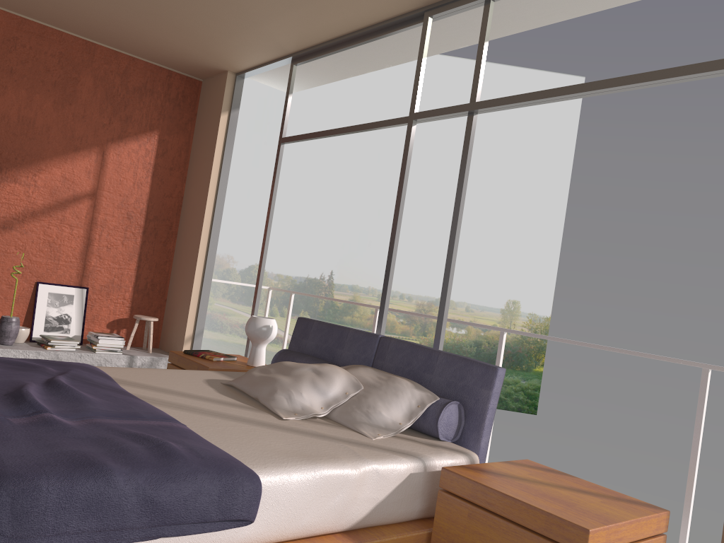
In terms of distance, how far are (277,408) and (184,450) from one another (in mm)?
917

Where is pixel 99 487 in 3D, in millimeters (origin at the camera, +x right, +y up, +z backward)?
(-698, -574, -1667)

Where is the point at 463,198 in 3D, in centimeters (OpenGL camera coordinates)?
(62, 45, -383)

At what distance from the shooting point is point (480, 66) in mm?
3852

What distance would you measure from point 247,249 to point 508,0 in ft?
65.1

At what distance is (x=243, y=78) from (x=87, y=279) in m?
2.52

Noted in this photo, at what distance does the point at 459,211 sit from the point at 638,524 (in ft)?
6.94

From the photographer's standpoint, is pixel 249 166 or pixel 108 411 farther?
pixel 249 166

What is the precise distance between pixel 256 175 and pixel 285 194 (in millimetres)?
1310

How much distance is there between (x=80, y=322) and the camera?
237 inches

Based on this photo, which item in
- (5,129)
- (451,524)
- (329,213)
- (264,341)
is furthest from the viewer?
(329,213)

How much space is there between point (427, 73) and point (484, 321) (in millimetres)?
9443

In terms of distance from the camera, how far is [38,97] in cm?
571

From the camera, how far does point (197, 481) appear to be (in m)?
1.85

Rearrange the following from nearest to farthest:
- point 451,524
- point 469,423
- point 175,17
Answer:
point 451,524 < point 469,423 < point 175,17

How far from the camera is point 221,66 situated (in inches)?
242

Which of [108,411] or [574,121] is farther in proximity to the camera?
[574,121]

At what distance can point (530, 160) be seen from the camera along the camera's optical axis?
917 inches

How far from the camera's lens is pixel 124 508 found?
170cm

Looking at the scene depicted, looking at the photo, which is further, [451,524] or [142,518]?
[451,524]

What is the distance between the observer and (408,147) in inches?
165

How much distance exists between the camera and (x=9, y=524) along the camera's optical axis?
153 cm

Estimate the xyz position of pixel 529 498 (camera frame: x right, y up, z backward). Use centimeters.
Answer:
(58, -79, -217)
